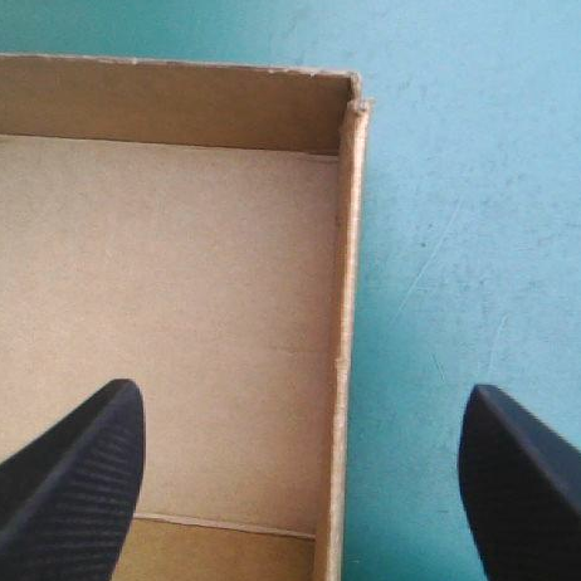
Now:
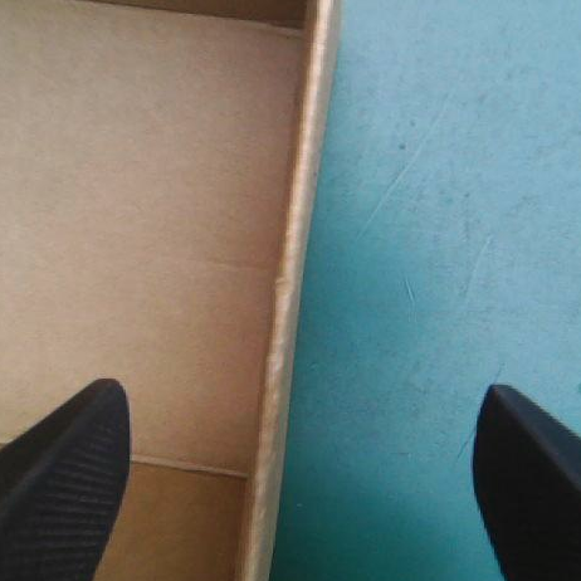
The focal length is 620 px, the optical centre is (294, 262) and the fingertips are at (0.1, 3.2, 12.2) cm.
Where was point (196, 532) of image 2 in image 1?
out of view
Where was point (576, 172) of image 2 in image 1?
[573, 259]
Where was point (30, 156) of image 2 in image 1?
[118, 270]
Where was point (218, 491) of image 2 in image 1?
[286, 549]
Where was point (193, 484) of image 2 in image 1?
[264, 544]
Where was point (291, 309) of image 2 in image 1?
[347, 382]
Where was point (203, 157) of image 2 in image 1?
[258, 263]
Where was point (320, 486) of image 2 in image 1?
[374, 544]
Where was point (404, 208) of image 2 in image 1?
[429, 295]
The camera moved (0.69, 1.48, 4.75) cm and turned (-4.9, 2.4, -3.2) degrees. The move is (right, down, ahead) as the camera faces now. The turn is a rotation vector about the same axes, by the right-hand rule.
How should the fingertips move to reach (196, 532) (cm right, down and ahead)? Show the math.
Match in image 1: out of view, so can't triangulate
Depth ≈ 22.0 cm
Right of the camera = (x - centre x) * depth / focal length = (196 - 294) * 22.0 / 620 = -3.5 cm
Down from the camera = (y - centre y) * depth / focal length = (532 - 262) * 22.0 / 620 = 9.6 cm
From the fingertips = (right, down, depth) - fingertips = (-3.5, 9.6, 22.0) - (0.1, 3.2, 12.2) = (-3.6, 6.4, 9.8) cm
Between the fingers? no
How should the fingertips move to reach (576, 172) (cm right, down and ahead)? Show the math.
Match in image 1: (573, 259)
Lens distortion: small
Without the rotation = (573, 259) rotated by (4.9, -2.4, 3.2) degrees = (544, 221)
Shift in y = 221 - 172 = 49 px
Pixels from centre = 221 - 262 = -41 px
Depth = (focal length * move down - pixels from centre * move ahead) / shift = (620 * 1.48 - (-41) * 4.75) / 49 = (917.6 - (-194.75)) / 49 = 1112.35 / 49 = 22.7 cm
Right of the camera = (x - centre x) * depth / focal length = (576 - 294) * 22.7 / 620 = 10.3 cm
Down from the camera = (y - centre y) * depth / focal length = (172 - 262) * 22.7 / 620 = -3.3 cm
From the fingertips = (right, down, depth) - fingertips = (10.3, -3.3, 22.7) - (0.1, 3.2, 12.2) = (10.2, -6.5, 10.5) cm
Between the fingers? no
